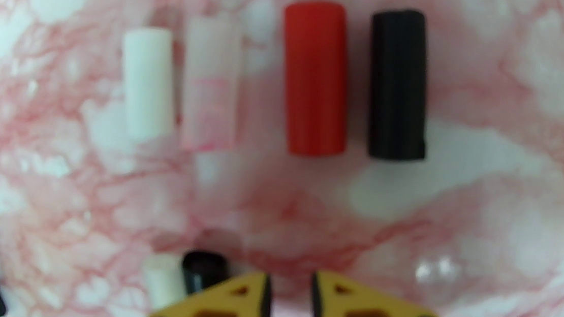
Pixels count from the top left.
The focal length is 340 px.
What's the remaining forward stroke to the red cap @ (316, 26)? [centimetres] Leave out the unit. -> 2.4
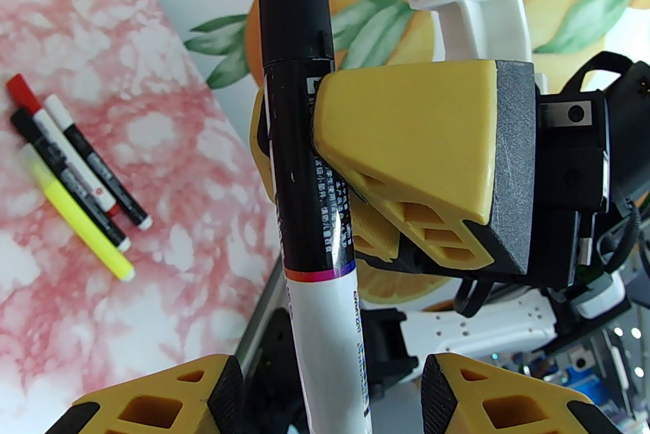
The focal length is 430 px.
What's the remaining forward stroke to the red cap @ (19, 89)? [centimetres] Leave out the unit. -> 20.9
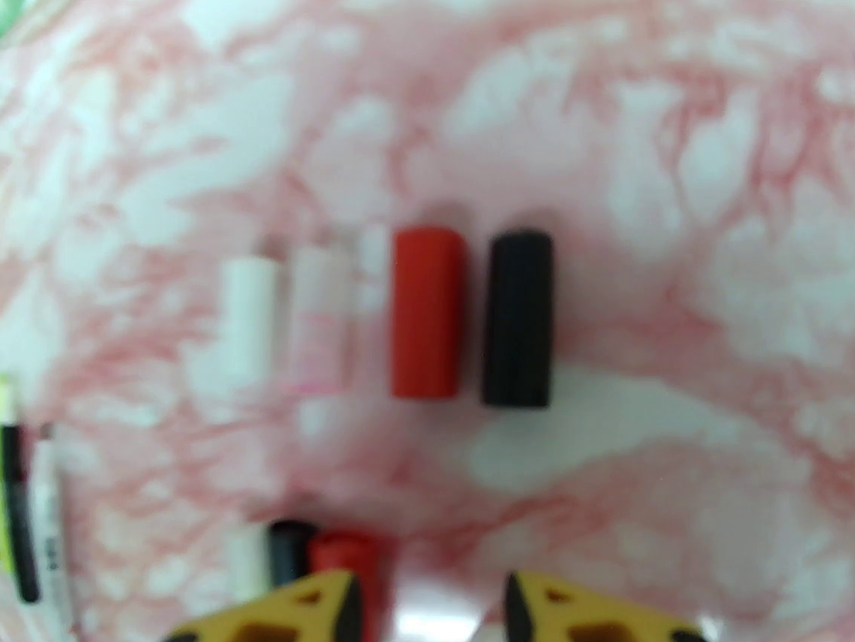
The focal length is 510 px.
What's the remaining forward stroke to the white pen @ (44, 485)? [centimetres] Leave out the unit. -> 5.9
